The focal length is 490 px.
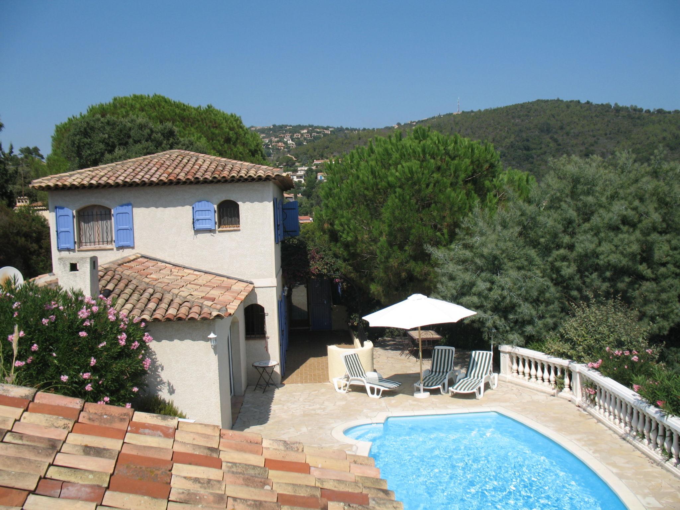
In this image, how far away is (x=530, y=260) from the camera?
14102 mm

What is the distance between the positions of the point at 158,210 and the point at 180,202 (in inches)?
27.9

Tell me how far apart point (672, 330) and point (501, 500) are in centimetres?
982

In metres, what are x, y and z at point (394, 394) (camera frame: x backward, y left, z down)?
(-13.66, -1.52, 3.90)

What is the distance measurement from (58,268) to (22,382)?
2862 millimetres

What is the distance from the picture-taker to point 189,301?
412 inches

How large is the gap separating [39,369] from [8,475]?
4578 millimetres

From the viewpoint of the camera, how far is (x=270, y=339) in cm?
1502

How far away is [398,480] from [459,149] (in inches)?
447

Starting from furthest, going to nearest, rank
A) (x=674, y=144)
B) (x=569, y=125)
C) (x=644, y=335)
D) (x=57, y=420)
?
(x=569, y=125)
(x=674, y=144)
(x=644, y=335)
(x=57, y=420)

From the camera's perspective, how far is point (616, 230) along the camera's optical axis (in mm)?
13789

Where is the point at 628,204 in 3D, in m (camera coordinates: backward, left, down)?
(-13.72, -8.12, -1.43)

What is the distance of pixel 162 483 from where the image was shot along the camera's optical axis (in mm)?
3781

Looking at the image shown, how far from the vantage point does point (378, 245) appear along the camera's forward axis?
1633cm

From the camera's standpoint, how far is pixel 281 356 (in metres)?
15.5

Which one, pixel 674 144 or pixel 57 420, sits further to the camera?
pixel 674 144

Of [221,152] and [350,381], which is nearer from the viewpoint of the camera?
[350,381]

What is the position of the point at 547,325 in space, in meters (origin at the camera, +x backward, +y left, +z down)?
(-13.81, -5.89, 2.01)

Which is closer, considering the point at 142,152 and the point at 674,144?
the point at 142,152

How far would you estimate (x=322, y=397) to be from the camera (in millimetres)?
13414

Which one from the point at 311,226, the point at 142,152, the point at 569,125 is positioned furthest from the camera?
the point at 569,125

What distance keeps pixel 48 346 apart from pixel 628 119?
58.2 meters

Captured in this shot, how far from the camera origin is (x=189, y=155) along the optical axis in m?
16.8
